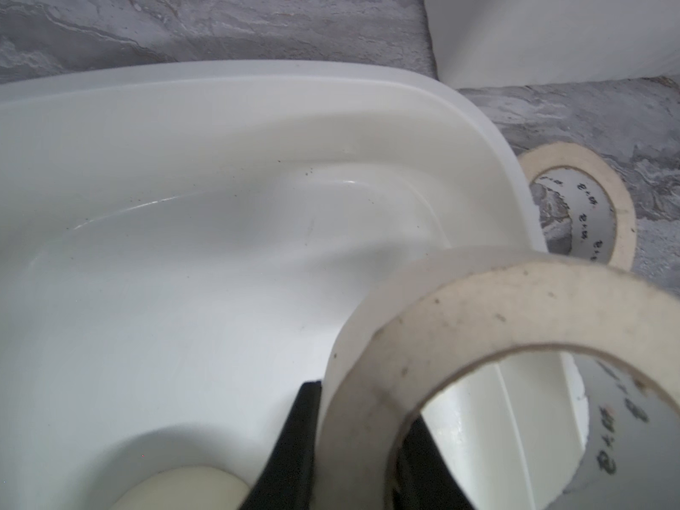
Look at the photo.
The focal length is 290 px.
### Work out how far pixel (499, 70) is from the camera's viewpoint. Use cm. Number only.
20.7

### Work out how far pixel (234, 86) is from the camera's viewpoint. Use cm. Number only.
13.0

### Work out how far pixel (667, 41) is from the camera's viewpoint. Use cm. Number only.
18.9

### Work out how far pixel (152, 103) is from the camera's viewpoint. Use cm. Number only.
13.3

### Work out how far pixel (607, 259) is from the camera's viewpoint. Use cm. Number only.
20.1

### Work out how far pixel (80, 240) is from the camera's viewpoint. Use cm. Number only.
19.6

